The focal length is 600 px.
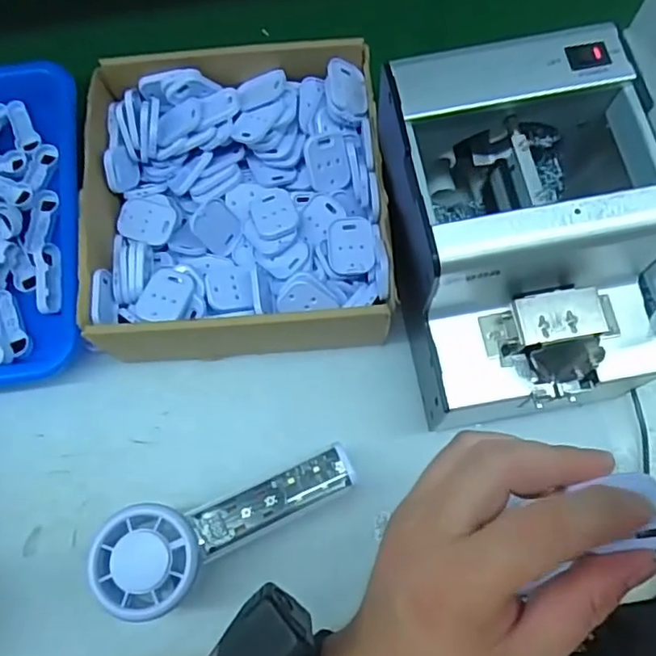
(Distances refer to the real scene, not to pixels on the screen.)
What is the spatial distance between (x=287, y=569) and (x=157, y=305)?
7.38 inches

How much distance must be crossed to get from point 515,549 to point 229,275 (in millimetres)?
256

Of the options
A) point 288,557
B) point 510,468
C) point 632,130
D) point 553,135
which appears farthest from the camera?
point 288,557

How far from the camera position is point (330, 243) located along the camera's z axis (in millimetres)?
394

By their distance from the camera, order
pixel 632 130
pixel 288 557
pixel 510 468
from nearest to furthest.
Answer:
pixel 510 468 < pixel 632 130 < pixel 288 557

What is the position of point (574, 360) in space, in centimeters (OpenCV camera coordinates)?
(13.3, 1.8, 32.6)

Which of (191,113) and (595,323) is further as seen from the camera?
(191,113)

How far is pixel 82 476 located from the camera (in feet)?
1.279

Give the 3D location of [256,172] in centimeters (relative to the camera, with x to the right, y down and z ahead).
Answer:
(-5.0, -11.0, 42.6)

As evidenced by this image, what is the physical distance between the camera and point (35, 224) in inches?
17.43

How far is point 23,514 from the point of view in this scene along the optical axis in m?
0.384

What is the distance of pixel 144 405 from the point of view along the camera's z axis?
1.330 ft

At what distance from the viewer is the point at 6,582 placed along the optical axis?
14.81 inches

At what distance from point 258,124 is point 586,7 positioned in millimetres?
539

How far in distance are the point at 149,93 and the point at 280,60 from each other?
0.095m

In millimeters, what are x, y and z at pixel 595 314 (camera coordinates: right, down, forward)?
(139, -7, 314)

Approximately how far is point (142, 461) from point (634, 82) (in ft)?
1.187

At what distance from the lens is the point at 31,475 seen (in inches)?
15.26

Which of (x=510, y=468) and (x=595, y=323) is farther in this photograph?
(x=595, y=323)

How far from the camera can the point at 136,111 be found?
1.363ft

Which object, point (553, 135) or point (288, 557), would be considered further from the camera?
point (288, 557)

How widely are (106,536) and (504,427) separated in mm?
248

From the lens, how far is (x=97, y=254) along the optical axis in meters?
0.388
